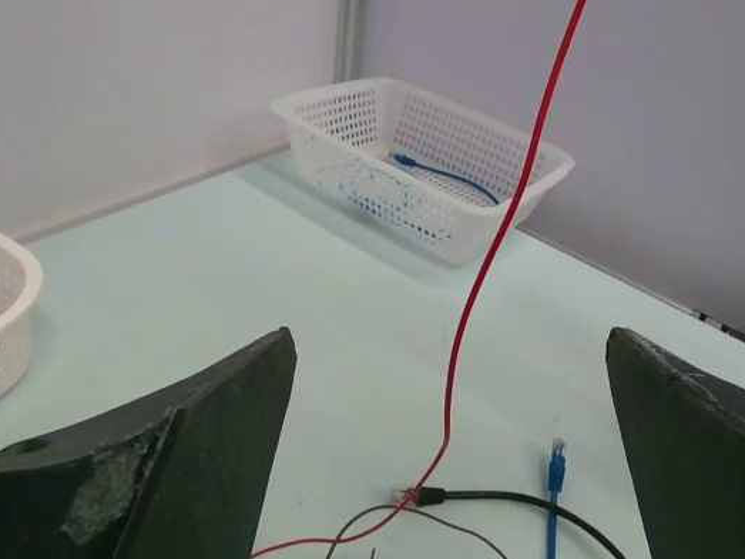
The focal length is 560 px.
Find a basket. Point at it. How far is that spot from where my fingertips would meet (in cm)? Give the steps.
Where the fingertips would meet: at (448, 344), depth ~ 14.9 cm
Basket: at (17, 270), depth ~ 43.5 cm
Forward = object depth - fingertip depth = 43.5 - 14.9 = 28.6 cm
Right of the fingertips ~ -34.3 cm
Down from the fingertips ~ -2.4 cm
Straight-line distance = sqrt(forward**2 + right**2 + down**2) = sqrt(28.6**2 + (-34.3)**2 + (-2.4)**2) = 44.7 cm
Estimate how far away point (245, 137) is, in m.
0.806
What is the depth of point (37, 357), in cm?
46.3
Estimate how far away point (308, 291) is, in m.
0.592
